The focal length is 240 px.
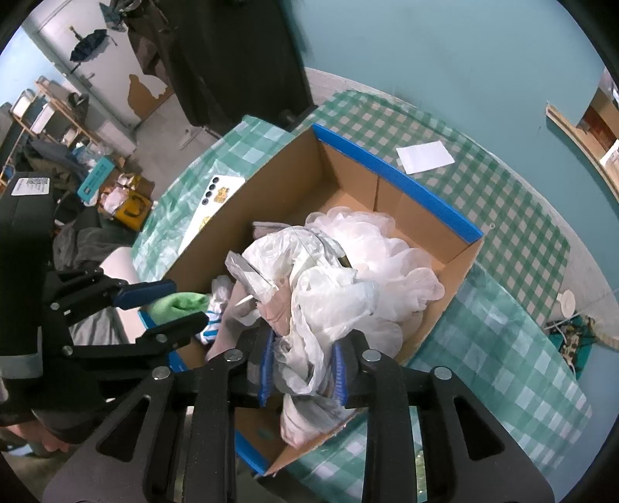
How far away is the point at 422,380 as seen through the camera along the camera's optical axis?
0.218 feet

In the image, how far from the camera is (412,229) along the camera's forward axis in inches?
10.71

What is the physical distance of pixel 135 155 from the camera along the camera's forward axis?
69.67 inches

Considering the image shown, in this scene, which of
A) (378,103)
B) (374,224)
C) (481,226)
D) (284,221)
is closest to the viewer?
(374,224)

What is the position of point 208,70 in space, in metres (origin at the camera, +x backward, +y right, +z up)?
(-0.646, -0.336, 0.663)

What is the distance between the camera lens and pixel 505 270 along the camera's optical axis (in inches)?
20.80

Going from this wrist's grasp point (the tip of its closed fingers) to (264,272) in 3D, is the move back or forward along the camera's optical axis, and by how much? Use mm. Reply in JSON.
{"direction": "back", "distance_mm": 19}

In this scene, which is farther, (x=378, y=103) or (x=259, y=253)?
(x=378, y=103)

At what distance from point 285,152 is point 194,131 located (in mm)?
1735

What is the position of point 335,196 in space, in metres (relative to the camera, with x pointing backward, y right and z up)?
(-0.341, 0.052, 0.079)

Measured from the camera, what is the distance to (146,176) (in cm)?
159.1

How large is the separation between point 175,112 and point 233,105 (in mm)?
1571

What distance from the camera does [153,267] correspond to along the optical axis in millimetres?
376

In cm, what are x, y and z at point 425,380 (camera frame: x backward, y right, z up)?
(-6.6, 4.4, -4.6)

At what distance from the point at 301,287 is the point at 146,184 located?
1816 mm

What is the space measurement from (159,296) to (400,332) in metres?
0.195

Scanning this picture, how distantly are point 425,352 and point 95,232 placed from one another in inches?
52.67

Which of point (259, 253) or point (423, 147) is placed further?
point (423, 147)

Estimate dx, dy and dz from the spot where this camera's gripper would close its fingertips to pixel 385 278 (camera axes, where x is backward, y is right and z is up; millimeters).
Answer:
(-52, 67, 14)

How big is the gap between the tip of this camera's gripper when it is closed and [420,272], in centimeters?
13.1

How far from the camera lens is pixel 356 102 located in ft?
2.709

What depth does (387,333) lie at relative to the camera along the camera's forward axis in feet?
0.553

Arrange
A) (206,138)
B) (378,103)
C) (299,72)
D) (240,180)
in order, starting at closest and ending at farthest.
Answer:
(240,180)
(378,103)
(299,72)
(206,138)

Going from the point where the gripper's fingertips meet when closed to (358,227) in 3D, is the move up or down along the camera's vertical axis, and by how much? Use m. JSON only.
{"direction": "up", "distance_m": 0.057}

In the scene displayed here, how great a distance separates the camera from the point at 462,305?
25.5 centimetres

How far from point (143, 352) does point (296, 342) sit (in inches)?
3.46

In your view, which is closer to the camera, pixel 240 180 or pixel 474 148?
pixel 240 180
